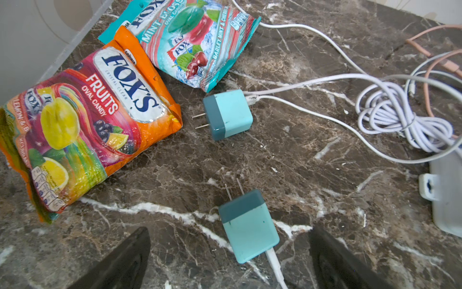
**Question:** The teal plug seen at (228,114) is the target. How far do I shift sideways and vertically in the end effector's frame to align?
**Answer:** Right by 2 millimeters, up by 39 millimeters

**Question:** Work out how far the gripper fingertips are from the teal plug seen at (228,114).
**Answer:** Roughly 106 millimeters

